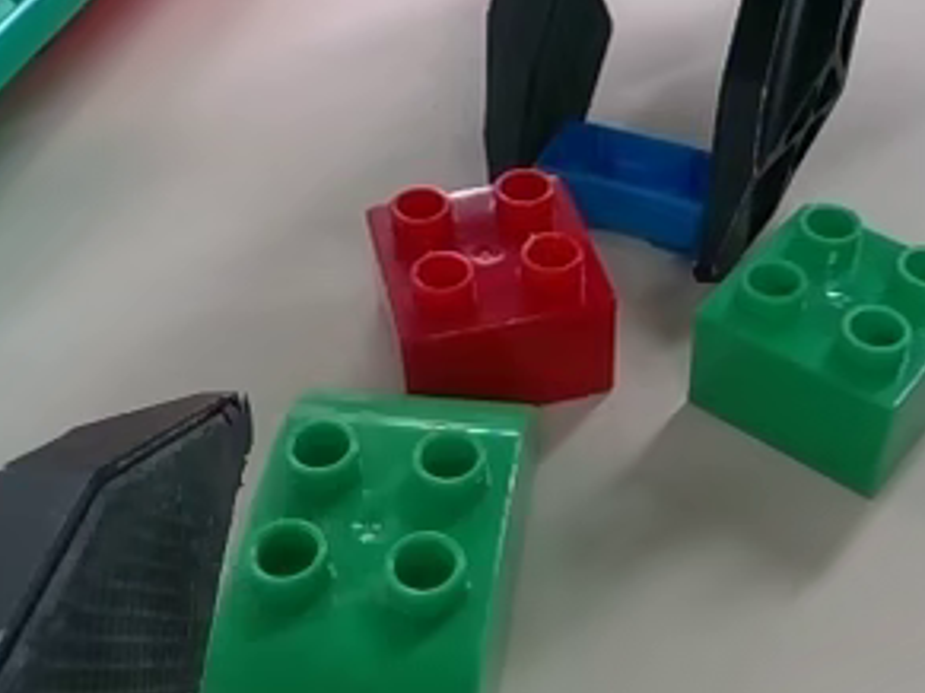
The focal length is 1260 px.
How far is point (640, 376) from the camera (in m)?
0.20
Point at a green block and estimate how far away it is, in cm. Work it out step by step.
Position in the image: (837, 338)
Edges: (778, 446), (889, 238)
Size in pixels = √((889 - 778)² + (446 - 238)²) = 236 px
Physical size ≈ 3.5 cm
Distance = focal length · physical size / size in pixels = 1260 · 3.5 / 236 = 18.7 cm
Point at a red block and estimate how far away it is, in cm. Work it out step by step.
Position in the image: (500, 290)
Edges: (391, 312), (604, 273)
Size in pixels = √((604 - 391)² + (312 - 273)²) = 217 px
Physical size ≈ 3.2 cm
Distance = focal length · physical size / size in pixels = 1260 · 3.2 / 217 = 18.6 cm
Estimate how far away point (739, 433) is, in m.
0.19
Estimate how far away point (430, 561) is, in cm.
14.4
